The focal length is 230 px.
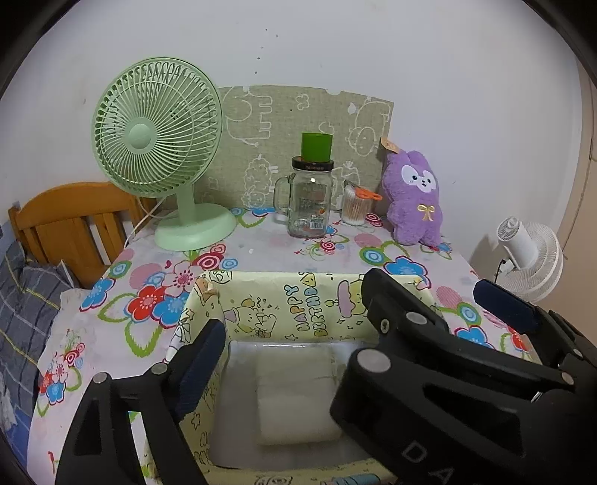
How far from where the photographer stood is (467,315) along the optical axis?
0.278 meters

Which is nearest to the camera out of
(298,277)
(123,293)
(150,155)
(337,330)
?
(298,277)

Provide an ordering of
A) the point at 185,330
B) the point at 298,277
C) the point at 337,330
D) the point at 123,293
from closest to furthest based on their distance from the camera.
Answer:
the point at 185,330, the point at 298,277, the point at 337,330, the point at 123,293

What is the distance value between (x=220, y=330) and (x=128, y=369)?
18.8cm

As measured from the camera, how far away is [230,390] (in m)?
0.181

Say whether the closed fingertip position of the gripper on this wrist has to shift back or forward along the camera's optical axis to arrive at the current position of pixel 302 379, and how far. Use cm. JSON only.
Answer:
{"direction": "forward", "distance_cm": 4.2}

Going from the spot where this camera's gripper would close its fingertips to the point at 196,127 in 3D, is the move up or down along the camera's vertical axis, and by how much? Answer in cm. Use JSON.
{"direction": "up", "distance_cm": 20.5}

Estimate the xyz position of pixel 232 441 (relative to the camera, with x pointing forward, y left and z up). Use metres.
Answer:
(0.142, 0.057, -0.151)

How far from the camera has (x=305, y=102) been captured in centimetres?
39.6

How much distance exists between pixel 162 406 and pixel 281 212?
0.481m

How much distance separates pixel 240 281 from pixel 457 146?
618mm

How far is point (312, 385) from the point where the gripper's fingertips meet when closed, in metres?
0.078

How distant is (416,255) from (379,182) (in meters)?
0.210

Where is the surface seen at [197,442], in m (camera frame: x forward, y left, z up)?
(0.104, 0.068, -0.120)

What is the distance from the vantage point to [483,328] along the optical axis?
10.03 inches

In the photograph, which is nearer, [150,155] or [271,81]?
[150,155]

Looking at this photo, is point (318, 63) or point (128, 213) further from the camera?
point (128, 213)

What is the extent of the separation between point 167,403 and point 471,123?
2.418 feet

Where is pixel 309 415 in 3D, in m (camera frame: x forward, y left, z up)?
(0.148, -0.007, -0.119)

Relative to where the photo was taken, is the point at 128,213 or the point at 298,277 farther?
the point at 128,213

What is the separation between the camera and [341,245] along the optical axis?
410 mm

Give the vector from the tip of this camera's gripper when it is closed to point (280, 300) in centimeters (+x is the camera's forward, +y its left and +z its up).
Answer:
(5.6, 1.7, 0.2)

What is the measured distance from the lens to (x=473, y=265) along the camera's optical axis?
691 millimetres

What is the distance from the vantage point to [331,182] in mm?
381

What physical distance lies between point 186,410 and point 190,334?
82 millimetres

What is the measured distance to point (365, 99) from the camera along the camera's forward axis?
39.1cm

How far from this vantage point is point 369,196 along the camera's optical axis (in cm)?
41.7
